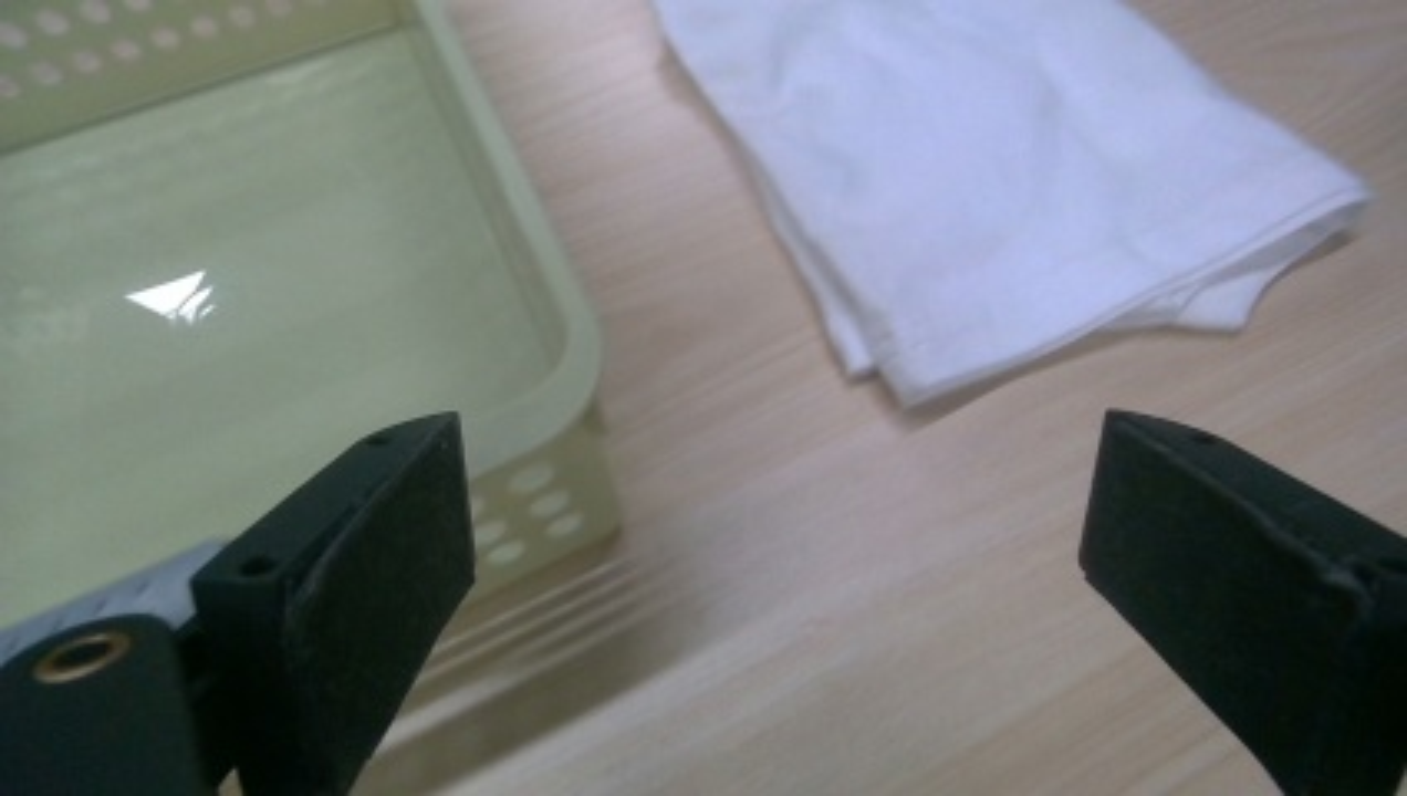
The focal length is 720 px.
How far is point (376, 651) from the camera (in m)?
0.071
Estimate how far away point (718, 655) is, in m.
0.179
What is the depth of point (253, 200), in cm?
26.9
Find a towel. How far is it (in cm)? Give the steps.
Pixel: (1010, 164)
Endpoints: (764, 203), (1362, 203)
Apparent size = 1362 - 764 = 598 px
Physical size ≈ 18.2 cm
Depth = focal length * physical size / apparent size = 720 * 18.2 / 598 = 21.9 cm
